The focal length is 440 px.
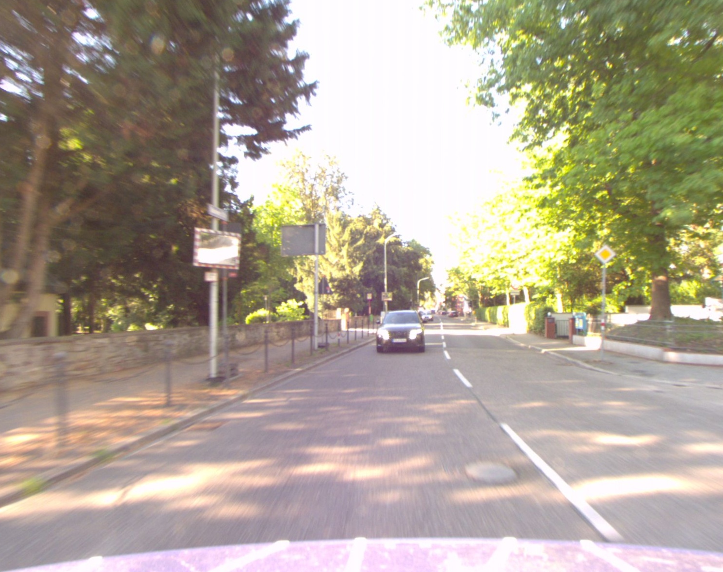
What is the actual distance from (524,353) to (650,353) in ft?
16.0

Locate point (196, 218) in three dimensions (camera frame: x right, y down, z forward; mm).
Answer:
(-6225, -2473, 16806)

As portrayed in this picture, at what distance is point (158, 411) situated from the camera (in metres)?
7.06

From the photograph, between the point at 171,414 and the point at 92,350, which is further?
the point at 92,350

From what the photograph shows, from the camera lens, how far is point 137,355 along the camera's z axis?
11.1 meters

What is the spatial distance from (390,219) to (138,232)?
55.6 m

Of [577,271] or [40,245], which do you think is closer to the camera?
[40,245]

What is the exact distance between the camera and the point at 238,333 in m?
16.6

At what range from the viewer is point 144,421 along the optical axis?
21.2ft

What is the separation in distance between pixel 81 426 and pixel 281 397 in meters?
3.42

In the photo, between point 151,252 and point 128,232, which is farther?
point 151,252

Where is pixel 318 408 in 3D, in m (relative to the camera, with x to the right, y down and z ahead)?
(-0.75, 2.13, 7.55)

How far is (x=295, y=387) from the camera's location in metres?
9.82

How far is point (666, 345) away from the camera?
12.2 metres

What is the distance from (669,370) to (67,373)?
1414cm

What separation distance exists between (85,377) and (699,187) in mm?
13629

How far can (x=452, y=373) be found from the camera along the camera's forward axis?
11.4 meters

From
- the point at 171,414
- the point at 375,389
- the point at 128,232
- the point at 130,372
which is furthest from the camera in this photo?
the point at 128,232

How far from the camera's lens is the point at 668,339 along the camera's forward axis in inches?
539

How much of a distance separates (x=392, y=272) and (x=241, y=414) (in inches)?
2007

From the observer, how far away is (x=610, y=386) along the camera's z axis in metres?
9.52

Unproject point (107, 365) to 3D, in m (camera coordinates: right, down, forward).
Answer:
(-5.87, 1.86, 10.08)

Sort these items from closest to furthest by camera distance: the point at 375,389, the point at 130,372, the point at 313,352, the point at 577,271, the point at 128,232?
the point at 375,389
the point at 130,372
the point at 128,232
the point at 313,352
the point at 577,271
